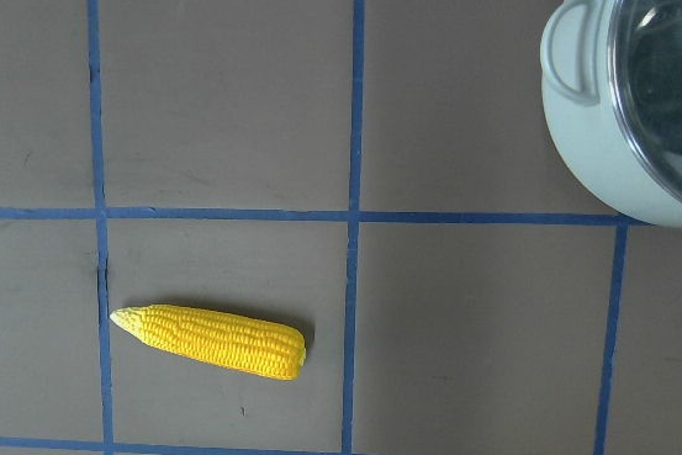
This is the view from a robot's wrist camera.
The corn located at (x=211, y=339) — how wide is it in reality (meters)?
about 0.048 meters
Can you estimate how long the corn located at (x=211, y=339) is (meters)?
about 0.185 meters
